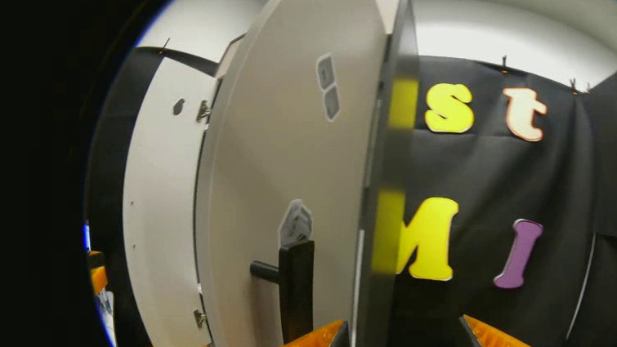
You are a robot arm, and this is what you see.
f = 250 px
Give me the range from the camera to pixel (509,340). About 60 millimetres.
What's the camera's distance to pixel (455,173)? About 719 millimetres.
Tell me if pixel (430,244) is beyond 2000 millimetres from the camera. (yes/no) No.
